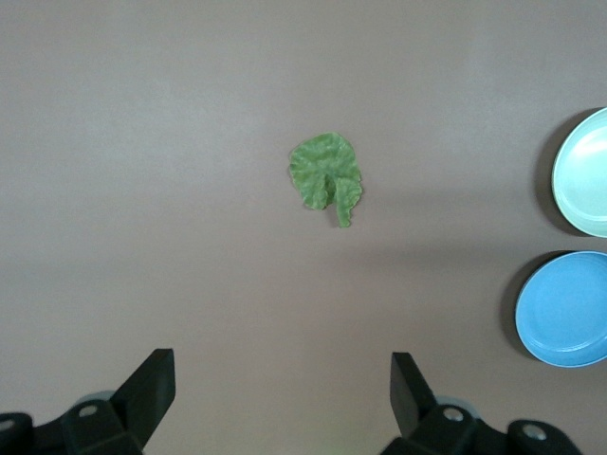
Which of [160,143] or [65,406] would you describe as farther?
[65,406]

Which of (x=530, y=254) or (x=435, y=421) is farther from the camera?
(x=530, y=254)

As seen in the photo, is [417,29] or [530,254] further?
[530,254]

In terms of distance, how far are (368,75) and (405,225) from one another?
231mm

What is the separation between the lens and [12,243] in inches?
22.64

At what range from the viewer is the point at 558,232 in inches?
22.70

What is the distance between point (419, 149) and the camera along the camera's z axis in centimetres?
55.3

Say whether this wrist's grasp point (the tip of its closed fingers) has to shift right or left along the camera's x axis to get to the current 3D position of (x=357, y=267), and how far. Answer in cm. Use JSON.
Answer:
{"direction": "right", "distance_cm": 9.1}

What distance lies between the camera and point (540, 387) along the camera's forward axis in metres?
0.62

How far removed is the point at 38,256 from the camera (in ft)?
1.90

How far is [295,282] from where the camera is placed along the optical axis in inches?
23.18

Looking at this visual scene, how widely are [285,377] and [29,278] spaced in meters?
0.45

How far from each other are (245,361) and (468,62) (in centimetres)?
58.0

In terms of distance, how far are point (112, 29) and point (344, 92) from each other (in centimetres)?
34.4

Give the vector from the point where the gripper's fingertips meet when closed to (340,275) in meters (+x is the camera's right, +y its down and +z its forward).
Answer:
(0.064, 0.007, 0.423)

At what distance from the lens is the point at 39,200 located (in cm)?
56.3

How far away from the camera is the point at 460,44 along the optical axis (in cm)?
52.7

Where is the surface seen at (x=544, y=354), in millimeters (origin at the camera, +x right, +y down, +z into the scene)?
(394, 202, 601)

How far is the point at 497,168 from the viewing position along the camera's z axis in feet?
1.83

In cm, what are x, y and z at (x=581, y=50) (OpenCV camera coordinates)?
(39.9, -26.2, 52.9)

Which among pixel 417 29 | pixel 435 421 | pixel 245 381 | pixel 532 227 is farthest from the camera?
pixel 245 381

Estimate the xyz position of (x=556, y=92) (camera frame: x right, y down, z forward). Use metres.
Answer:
(0.370, -0.206, 0.539)

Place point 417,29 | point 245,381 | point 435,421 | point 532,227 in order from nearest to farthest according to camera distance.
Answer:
point 435,421
point 417,29
point 532,227
point 245,381

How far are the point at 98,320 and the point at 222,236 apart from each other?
253 mm

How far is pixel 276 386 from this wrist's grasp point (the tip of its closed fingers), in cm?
50.0

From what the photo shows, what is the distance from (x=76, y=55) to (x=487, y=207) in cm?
65.2

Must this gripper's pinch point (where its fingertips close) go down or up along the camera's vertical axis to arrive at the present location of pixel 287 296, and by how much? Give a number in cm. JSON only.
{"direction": "down", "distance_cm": 4.2}
